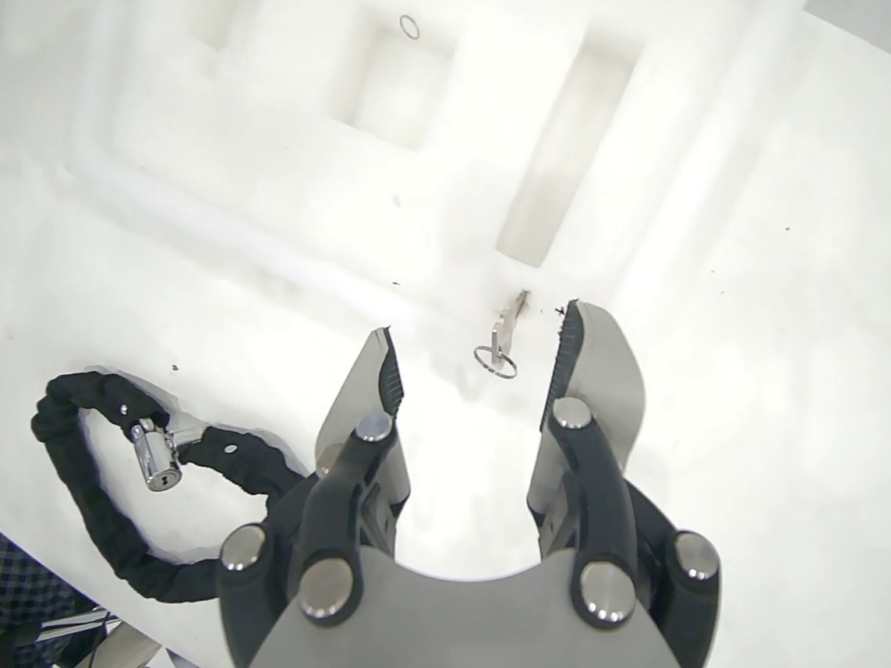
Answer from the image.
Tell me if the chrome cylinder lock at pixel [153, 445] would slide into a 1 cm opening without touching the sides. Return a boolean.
false
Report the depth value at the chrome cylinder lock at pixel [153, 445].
8.9 in
